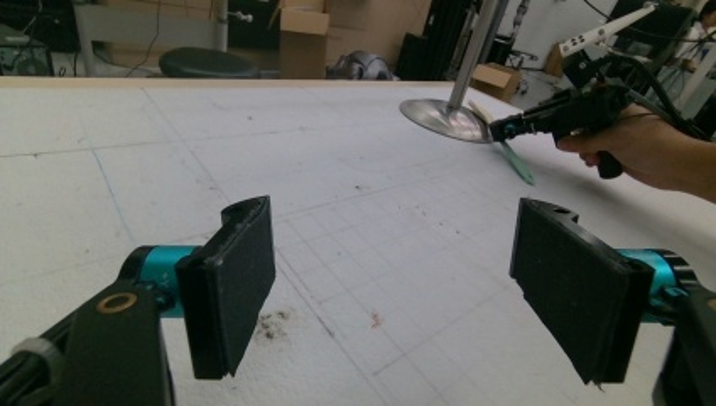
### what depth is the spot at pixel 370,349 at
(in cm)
18.1 cm from the camera.

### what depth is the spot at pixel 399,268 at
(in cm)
23.7 cm from the camera.

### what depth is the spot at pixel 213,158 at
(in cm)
30.1 cm from the camera.

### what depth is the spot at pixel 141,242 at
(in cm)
20.7 cm from the camera.

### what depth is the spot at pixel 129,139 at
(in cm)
29.7 cm from the camera.

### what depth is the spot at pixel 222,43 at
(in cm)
185.2 cm from the camera.

